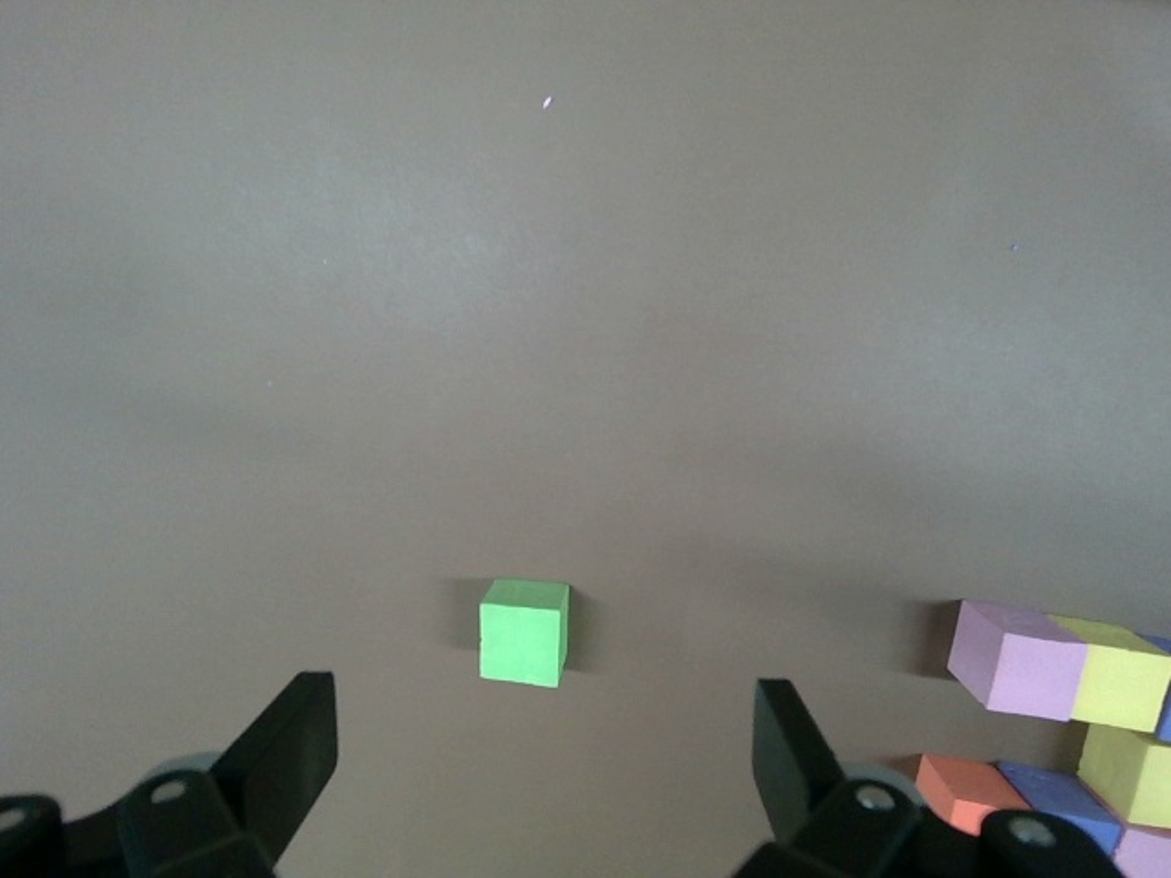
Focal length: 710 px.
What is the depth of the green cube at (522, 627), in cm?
54.7
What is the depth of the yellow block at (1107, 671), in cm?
54.0
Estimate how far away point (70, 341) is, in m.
0.57
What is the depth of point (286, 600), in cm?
59.1
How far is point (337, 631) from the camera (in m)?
0.59
